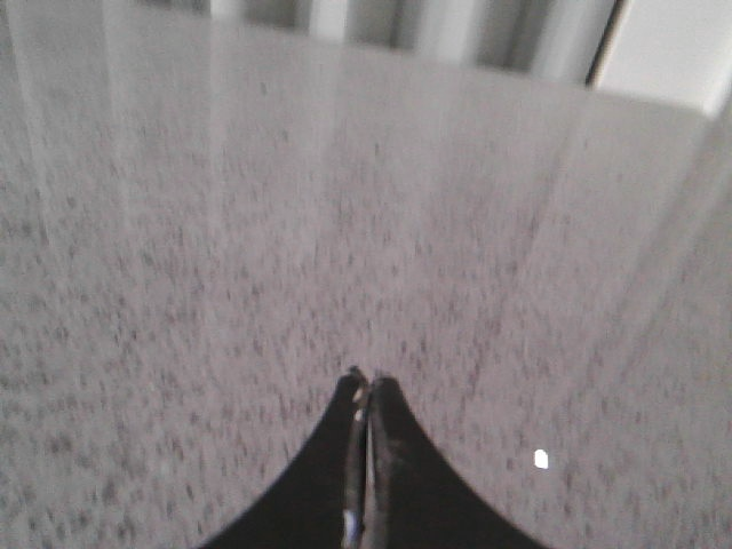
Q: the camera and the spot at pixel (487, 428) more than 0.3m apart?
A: nope
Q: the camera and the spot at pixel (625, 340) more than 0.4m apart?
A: nope
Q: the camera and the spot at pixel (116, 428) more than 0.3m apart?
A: nope
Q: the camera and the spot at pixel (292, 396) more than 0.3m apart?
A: nope
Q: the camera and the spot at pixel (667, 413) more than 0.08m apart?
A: yep
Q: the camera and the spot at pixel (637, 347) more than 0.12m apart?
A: yep
